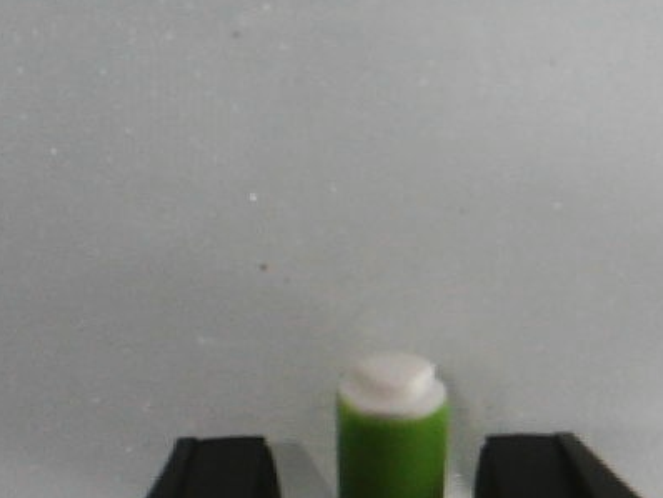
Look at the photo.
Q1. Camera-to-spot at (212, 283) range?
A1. 122 mm

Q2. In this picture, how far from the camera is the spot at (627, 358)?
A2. 122 mm

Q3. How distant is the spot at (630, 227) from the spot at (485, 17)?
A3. 36 mm

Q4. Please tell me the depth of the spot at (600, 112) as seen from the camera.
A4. 115 mm

